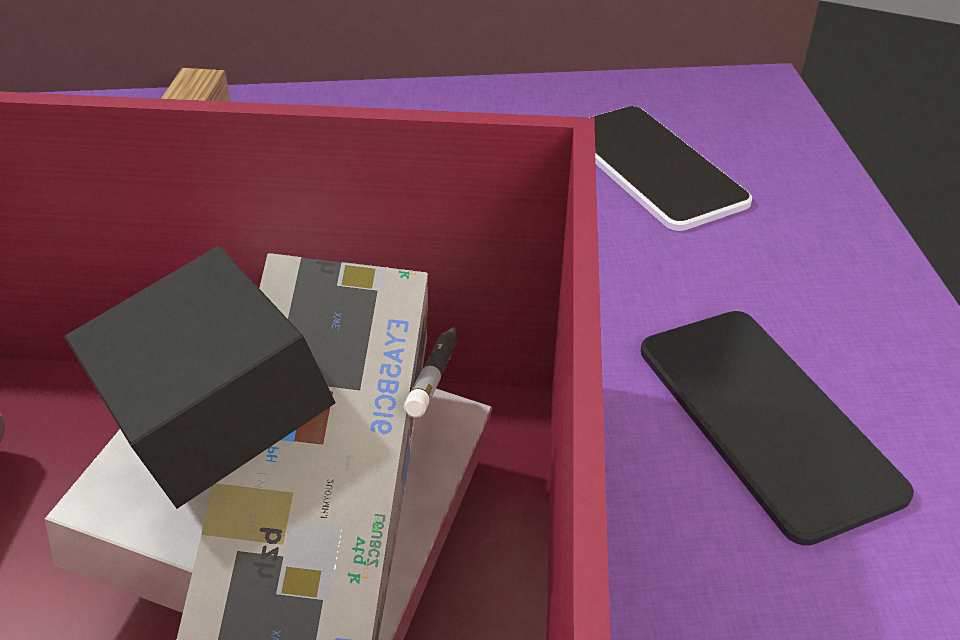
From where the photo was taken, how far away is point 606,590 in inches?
10.67

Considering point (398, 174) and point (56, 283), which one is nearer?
point (398, 174)

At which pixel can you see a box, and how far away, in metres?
[201,373], 0.358 metres

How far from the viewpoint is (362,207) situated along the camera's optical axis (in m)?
0.488

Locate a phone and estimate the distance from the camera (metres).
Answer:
(664, 171), 0.717 metres

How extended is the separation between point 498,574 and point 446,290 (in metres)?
0.145

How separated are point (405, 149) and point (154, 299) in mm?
136

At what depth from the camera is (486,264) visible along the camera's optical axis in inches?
19.91

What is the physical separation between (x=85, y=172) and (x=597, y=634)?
350 millimetres

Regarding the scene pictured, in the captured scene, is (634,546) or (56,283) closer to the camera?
(634,546)

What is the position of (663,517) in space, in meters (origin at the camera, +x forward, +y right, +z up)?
(0.499, 0.091, -0.098)

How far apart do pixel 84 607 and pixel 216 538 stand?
0.134 m

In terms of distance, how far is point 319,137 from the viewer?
18.23 inches

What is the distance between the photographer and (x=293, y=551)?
0.363 meters

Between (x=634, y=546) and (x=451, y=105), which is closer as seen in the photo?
(x=634, y=546)

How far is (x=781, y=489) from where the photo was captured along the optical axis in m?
0.503

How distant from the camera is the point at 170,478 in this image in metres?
0.358

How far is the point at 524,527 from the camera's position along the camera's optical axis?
0.490 meters

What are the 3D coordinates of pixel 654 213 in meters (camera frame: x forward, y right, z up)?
(0.686, 0.119, 0.073)
